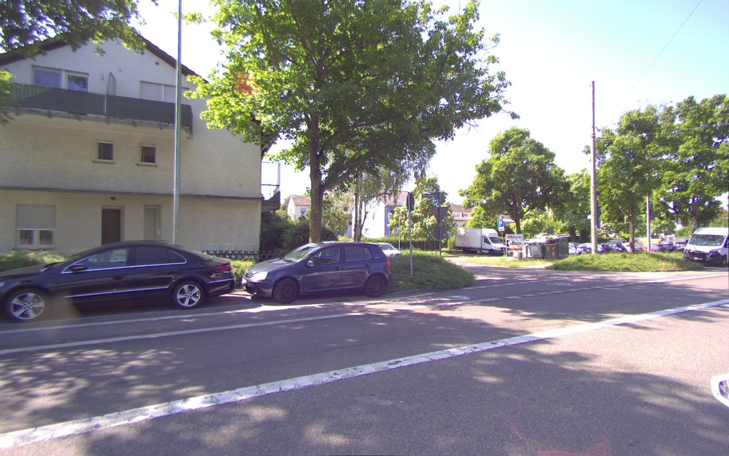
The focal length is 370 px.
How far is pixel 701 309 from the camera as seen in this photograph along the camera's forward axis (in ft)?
25.1

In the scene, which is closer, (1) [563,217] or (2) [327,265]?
(2) [327,265]

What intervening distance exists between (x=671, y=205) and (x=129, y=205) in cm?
3688

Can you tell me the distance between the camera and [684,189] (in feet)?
91.4

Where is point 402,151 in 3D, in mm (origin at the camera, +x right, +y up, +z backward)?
(1287, 2753, -13531)

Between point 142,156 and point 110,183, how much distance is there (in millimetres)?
3166

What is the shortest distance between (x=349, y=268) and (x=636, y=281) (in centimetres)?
983

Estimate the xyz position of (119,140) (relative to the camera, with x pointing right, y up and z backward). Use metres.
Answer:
(-10.75, 3.77, -16.17)

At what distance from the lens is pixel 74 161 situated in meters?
15.6

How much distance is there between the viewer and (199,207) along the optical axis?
57.1 ft

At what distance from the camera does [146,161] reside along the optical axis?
54.6 feet

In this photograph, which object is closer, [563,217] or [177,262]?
[177,262]

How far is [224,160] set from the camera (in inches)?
703

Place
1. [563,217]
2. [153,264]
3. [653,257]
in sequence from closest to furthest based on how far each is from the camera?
[153,264] → [653,257] → [563,217]

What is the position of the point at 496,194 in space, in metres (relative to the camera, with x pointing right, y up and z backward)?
(9.25, 2.49, -26.67)

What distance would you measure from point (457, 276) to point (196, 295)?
8.44 metres

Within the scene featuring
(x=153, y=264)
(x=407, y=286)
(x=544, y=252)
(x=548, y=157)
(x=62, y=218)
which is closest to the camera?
(x=153, y=264)

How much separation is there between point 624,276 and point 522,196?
727 inches

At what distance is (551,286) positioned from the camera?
11681 mm

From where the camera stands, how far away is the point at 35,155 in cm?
1509

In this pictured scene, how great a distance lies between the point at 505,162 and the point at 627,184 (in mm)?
7068

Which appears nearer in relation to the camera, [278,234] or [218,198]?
[218,198]

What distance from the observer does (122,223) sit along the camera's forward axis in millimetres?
16552
